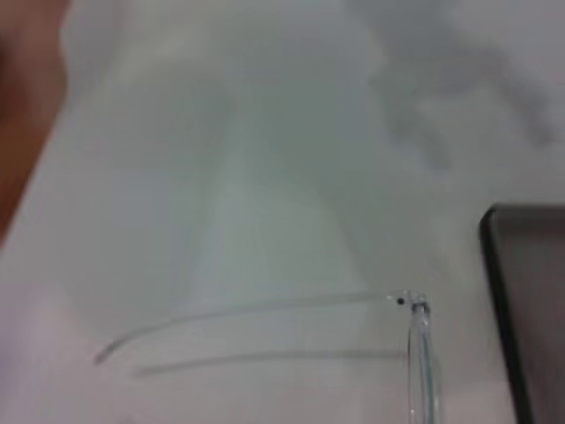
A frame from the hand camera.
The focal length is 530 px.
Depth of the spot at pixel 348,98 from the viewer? 354 mm
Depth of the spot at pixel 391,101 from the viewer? 355 mm
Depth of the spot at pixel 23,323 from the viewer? 269 mm
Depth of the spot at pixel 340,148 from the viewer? 333 mm
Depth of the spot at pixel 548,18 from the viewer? 396 mm
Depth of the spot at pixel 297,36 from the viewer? 373 mm
